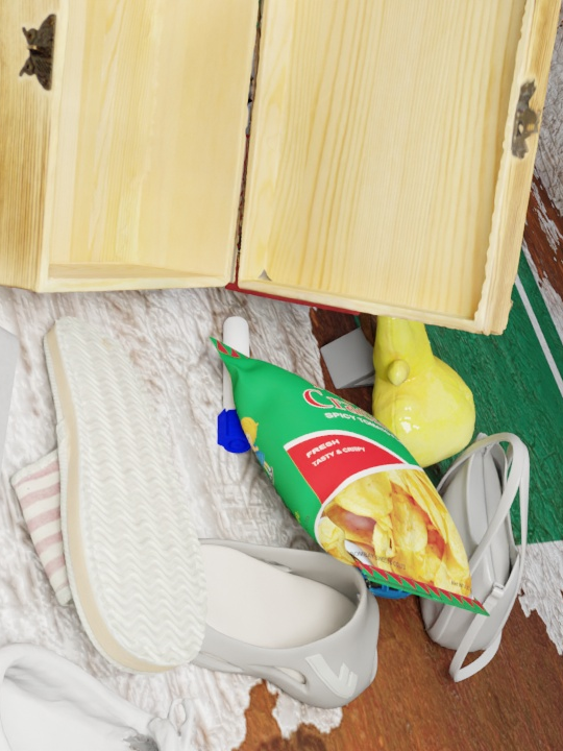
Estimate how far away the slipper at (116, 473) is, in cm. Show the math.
Opposite edges: (98, 329), (141, 674)
True span across the view ≈ 22.2 cm
Span in the image = √((141 − 98)² + (674 − 329)²) = 348 px
Focal length ≈ 960 px
Distance = focal length × true span / span in the image = 960 × 22.2 / 348 = 61.2 cm
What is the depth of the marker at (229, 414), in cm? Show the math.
Opposite edges: (234, 315), (233, 453)
True span across the view ≈ 11.9 cm
Span in the image = √((234 − 233)² + (453 − 315)²) = 138 px
Distance = focal length × true span / span in the image = 960 × 11.9 / 138 = 82.8 cm
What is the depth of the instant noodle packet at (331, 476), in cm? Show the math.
Opposite edges: (227, 344), (460, 608)
True span across the view ≈ 28.5 cm
Span in the image = √((460 − 227)² + (608 − 344)²) = 352 px
Distance = focal length × true span / span in the image = 960 × 28.5 / 352 = 77.7 cm
